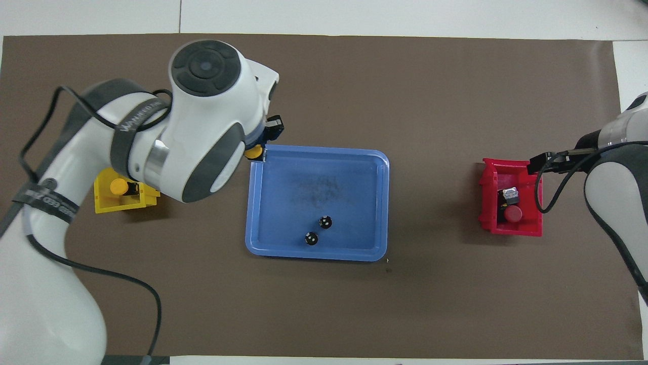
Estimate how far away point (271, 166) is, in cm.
86.1
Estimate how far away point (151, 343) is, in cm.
81.6
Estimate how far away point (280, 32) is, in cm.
89.8
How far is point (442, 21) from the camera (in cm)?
90.9
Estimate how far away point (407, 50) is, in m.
0.891
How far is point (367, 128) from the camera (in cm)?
87.6
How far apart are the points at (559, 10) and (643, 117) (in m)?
0.636
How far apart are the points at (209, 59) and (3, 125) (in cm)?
88.2
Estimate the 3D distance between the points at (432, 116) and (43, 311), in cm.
82.4
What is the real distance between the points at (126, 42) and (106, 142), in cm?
69.9
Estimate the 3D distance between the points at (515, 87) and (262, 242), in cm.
74.5
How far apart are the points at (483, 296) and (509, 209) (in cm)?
21.8
